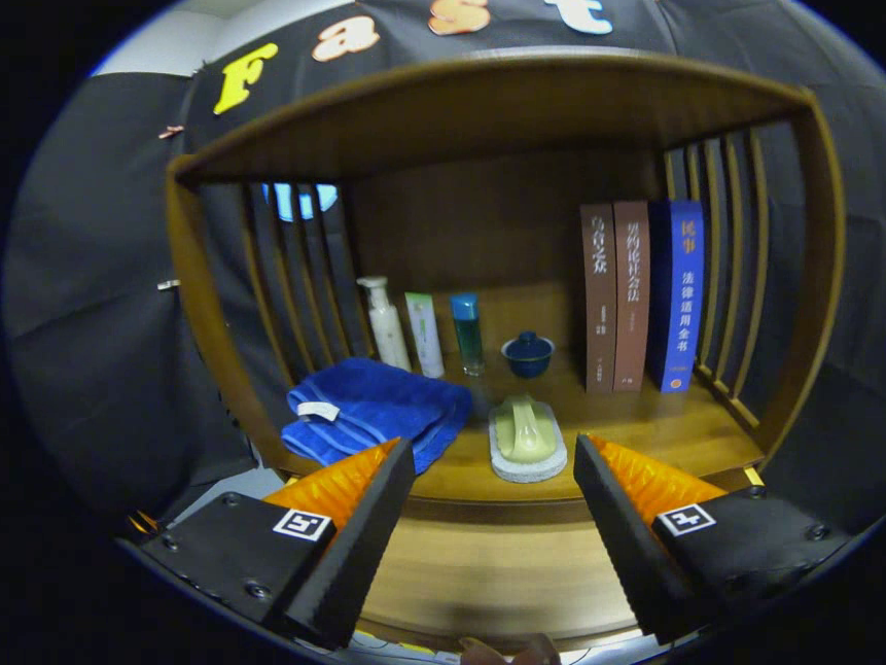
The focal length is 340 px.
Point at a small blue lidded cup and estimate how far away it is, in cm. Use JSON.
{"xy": [528, 352], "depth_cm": 45.5}
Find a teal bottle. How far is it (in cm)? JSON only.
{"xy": [467, 331], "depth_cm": 48.1}
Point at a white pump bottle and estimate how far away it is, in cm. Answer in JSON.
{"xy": [385, 323], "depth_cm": 48.3}
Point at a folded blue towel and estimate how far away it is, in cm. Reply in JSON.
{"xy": [374, 413], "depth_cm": 31.7}
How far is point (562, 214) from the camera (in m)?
0.498
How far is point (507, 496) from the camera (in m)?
0.261
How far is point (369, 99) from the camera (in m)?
0.170
